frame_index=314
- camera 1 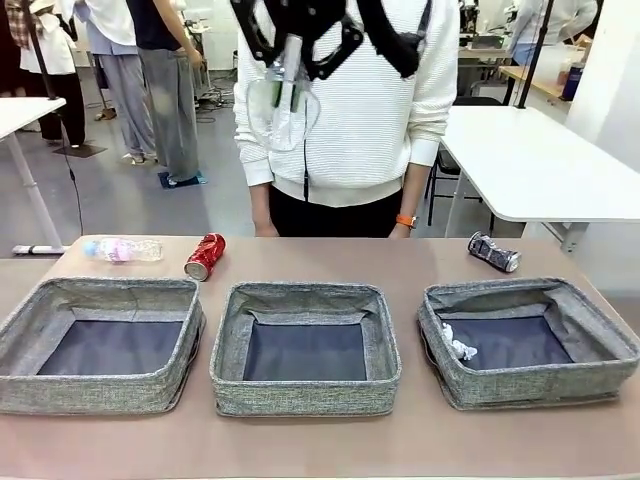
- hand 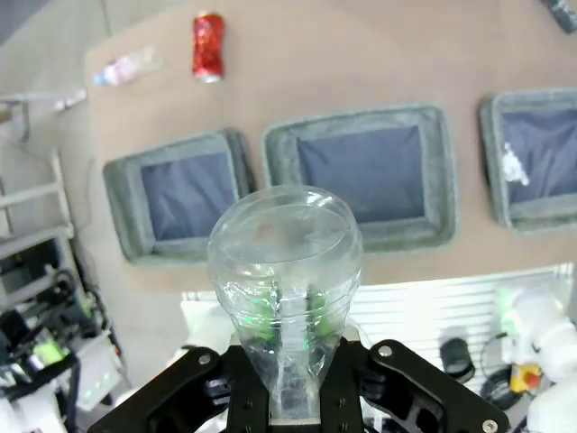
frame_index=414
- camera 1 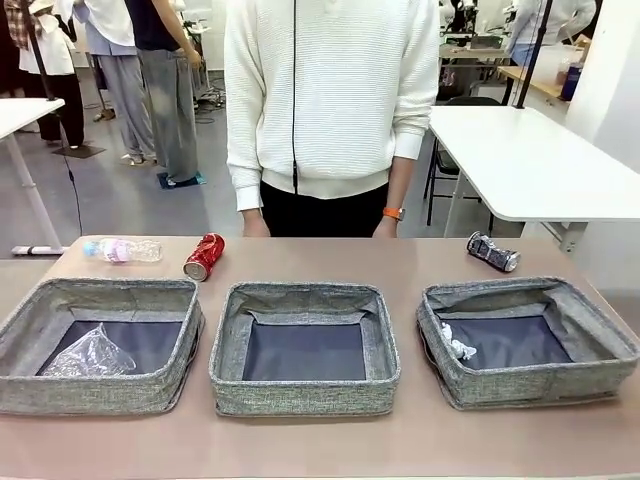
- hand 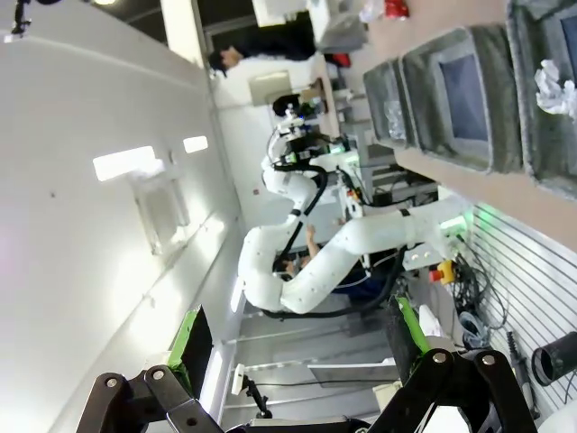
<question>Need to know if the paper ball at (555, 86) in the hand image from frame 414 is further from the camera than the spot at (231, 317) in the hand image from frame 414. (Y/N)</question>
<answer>N</answer>
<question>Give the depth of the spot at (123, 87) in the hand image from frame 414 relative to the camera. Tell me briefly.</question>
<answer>I'd say 2999 mm.</answer>
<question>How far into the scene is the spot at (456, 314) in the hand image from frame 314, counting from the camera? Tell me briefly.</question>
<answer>712 mm.</answer>
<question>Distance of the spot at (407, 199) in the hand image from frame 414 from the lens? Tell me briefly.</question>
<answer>Around 2589 mm.</answer>
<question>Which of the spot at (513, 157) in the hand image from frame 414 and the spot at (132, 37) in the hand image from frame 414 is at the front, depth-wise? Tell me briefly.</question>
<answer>I'd say the spot at (513, 157) in the hand image from frame 414.</answer>
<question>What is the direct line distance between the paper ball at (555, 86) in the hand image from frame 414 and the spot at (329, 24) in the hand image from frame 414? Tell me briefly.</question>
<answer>approx 1808 mm</answer>
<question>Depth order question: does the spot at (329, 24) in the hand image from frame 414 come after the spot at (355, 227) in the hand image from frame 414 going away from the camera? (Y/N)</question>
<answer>Y</answer>
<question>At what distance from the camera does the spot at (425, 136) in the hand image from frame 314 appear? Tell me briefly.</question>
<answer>494 mm from the camera.</answer>
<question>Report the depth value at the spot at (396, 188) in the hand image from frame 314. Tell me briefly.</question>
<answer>The camera is 535 mm from the spot at (396, 188) in the hand image from frame 314.</answer>
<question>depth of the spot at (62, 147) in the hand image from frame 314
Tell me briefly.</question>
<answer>About 1844 mm from the camera.</answer>
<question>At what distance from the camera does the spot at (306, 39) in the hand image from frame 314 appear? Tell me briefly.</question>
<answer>I'd estimate 507 mm.</answer>
